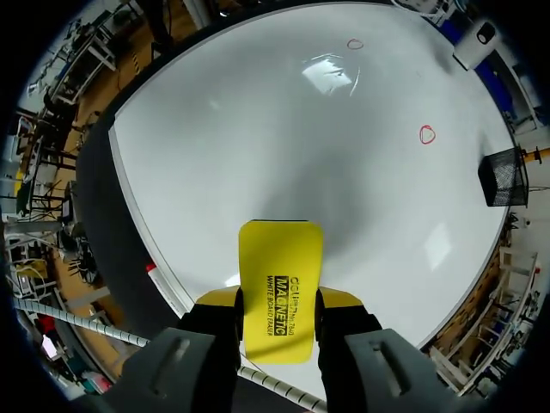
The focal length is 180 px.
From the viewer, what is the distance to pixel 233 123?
166 mm

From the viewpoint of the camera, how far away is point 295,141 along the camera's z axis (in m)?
0.163

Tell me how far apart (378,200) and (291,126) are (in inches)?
4.40

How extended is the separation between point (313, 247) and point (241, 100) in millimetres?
166

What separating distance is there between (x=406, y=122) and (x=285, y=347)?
251 mm

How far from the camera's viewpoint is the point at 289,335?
0.302 feet

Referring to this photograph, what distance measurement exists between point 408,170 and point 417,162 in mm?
20

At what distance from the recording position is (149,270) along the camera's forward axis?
0.541ft

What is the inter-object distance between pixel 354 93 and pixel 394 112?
54 millimetres

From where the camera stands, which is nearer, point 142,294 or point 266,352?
point 266,352

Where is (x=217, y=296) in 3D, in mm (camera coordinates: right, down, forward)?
(-33, 46, 86)

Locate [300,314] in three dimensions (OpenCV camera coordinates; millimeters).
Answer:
(12, 61, 93)

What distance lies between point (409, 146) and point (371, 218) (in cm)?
10.0

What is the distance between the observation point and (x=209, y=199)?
16.5 centimetres

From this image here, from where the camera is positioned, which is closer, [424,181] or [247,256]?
[247,256]

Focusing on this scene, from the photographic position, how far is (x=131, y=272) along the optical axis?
167 mm

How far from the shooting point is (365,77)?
0.160m

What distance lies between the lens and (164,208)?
16.7 cm

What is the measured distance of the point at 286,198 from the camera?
0.163m

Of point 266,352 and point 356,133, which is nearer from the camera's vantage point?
point 266,352

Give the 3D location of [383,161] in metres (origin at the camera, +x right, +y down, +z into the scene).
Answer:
(0.107, -0.051, 0.159)
